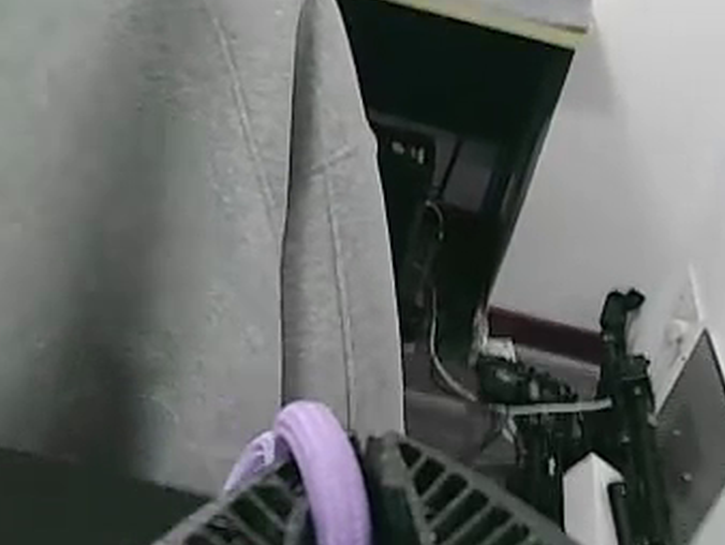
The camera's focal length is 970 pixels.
Q: Camera-to-purple strap seen at (322,518) range, in inches?
A: I'd estimate 4.6 inches.
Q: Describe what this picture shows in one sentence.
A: A dark ribbed gripper with a looped purple strap between its fingers is next to a large grey fabric surface with seams, with a dark open space, cables and black equipment near a white wall behind it.
Q: what depth is the spot at pixel (408,462) at
In inches, please.
A: Maybe 5.0 inches.
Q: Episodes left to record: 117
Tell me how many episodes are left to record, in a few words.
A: 117 episodes
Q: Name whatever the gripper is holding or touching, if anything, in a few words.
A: A looped purple strap
Q: does the spot at pixel (455,541) sit further than 6 inches away from the lens
A: no
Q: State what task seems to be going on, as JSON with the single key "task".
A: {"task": "handling a purple strap with the gripper"}
